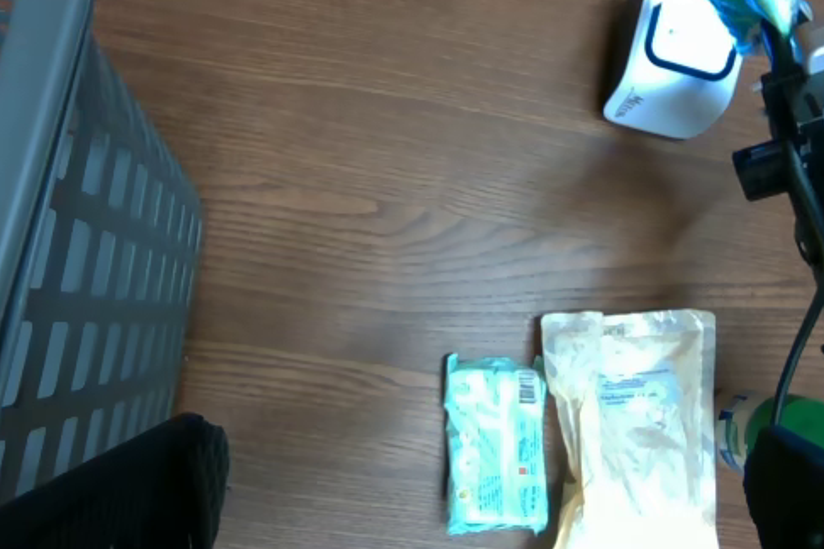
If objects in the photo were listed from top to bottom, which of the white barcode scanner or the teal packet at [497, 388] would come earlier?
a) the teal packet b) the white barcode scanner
b
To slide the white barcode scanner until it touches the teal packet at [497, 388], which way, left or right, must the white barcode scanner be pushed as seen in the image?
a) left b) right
a
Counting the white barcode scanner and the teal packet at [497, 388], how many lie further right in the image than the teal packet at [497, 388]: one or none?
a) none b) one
b
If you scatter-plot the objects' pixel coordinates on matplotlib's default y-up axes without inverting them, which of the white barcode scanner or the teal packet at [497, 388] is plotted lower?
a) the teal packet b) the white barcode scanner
b
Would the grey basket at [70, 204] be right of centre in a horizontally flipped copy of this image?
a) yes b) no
a
